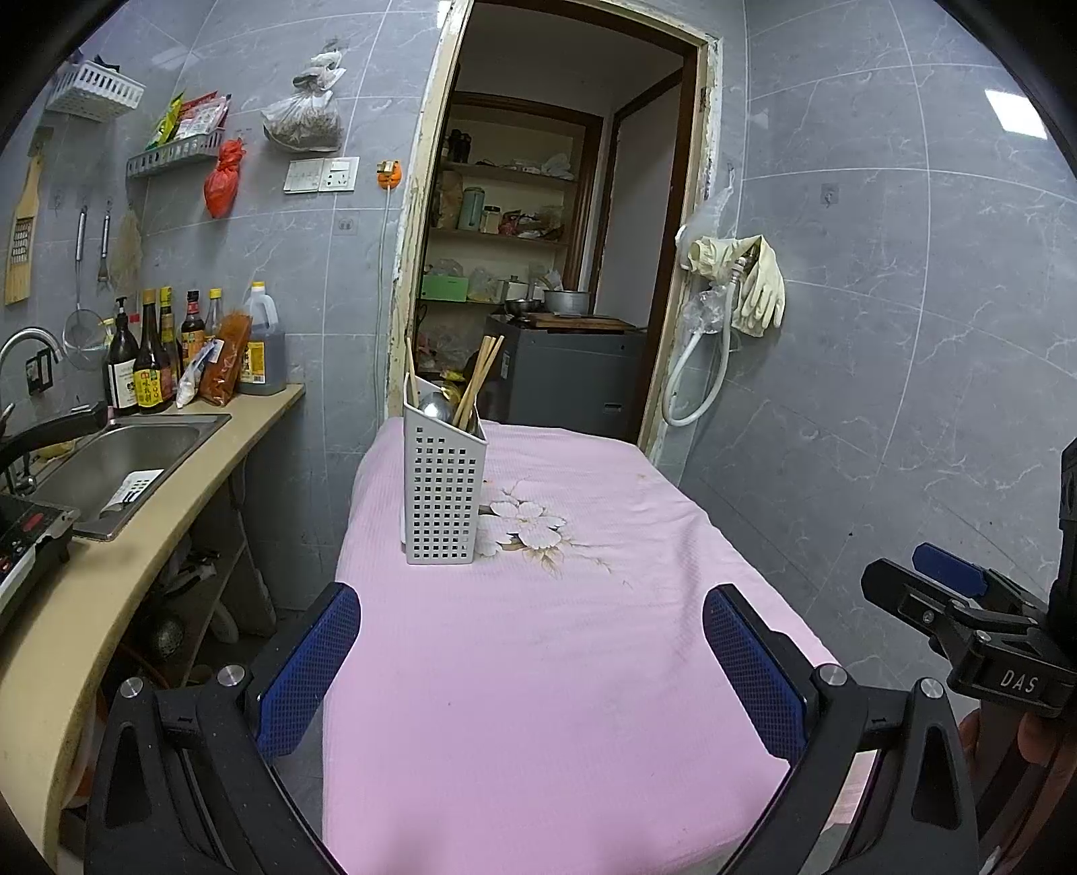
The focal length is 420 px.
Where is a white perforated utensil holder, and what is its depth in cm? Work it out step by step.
Pixel: (443, 457)
Opposite edges: (404, 483), (481, 483)
Size in the image = 481 - 404 = 77 px
True size ≈ 7.0 cm
Depth = focal length × true size / size in the image = 420 × 7.0 / 77 = 38.2 cm
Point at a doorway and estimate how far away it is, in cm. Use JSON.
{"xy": [637, 198], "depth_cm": 147.5}
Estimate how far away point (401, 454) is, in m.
0.583
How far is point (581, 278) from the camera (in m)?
2.021
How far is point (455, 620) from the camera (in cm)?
34.2
